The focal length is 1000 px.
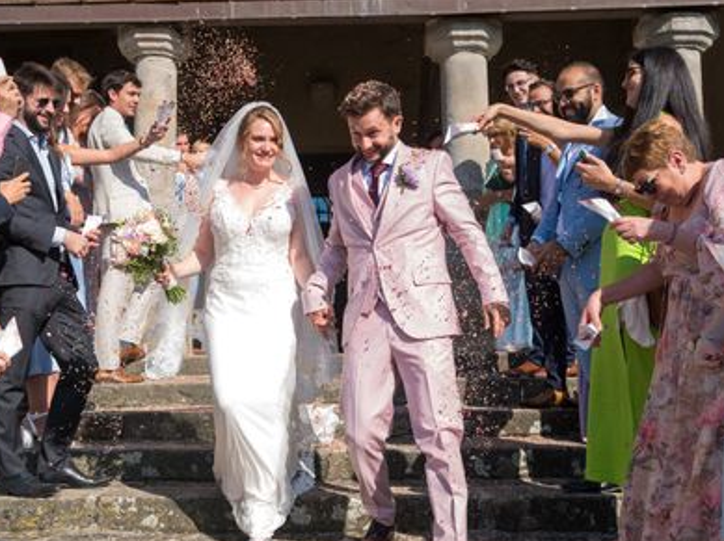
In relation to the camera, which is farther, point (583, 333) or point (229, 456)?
point (229, 456)

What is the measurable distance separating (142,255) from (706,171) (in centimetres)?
264

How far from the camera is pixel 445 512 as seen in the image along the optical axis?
3.97m

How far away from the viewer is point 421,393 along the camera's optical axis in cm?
414

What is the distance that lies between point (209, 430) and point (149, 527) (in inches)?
38.6

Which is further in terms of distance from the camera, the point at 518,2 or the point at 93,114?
the point at 518,2

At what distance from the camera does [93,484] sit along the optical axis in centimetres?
503

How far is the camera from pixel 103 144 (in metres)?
6.41

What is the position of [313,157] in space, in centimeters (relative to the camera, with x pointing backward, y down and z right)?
(-1302, -148, -64)

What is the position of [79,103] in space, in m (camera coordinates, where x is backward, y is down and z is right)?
(-6.48, -1.11, -1.87)

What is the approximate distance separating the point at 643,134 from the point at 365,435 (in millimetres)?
1650

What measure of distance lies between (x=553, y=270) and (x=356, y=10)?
13.4 ft

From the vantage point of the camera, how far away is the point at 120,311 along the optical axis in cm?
652

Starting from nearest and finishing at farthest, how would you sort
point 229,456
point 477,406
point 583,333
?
point 583,333
point 229,456
point 477,406

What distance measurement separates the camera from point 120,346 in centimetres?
657

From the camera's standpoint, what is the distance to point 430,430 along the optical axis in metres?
4.08

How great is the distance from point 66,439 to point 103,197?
202 cm

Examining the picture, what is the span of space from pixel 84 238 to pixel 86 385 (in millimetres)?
832

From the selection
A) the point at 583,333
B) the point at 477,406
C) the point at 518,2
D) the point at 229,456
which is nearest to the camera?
the point at 583,333

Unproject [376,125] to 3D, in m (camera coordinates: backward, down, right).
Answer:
(-4.36, -0.63, 0.06)

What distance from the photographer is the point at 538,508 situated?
474cm

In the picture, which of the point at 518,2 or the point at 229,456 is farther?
the point at 518,2

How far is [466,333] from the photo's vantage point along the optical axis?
7.46 meters
